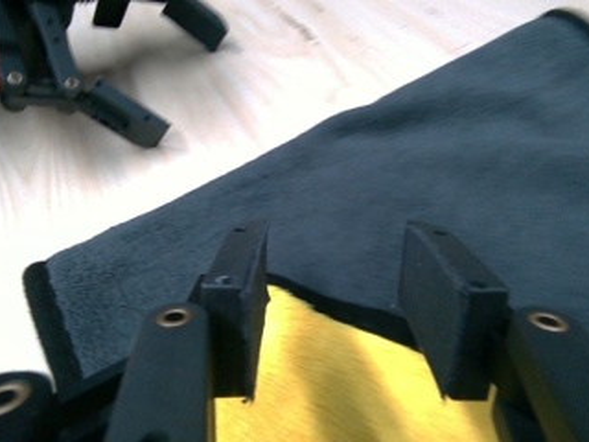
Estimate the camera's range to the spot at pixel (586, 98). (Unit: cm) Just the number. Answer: 18.8
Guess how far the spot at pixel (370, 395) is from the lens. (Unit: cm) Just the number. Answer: 12.3
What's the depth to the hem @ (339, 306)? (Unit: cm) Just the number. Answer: 14.4
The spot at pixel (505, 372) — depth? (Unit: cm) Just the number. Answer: 6.6
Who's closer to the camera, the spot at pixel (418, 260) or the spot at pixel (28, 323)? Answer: spot at pixel (418, 260)
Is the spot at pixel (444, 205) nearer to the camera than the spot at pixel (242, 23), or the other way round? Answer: spot at pixel (444, 205)
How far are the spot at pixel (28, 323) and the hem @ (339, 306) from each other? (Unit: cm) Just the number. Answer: 13.3
